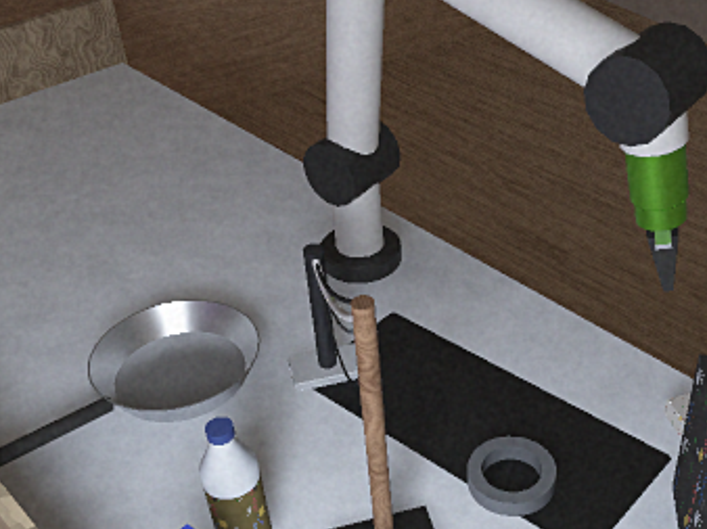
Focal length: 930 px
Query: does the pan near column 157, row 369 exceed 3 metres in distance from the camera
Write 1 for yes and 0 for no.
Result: 0
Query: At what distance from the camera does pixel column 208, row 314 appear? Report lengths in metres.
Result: 1.43
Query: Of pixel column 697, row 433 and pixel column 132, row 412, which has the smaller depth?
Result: pixel column 697, row 433
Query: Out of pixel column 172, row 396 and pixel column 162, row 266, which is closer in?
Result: pixel column 172, row 396
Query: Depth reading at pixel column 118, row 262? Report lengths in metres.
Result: 1.61
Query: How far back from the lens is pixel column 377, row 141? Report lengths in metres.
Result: 1.42
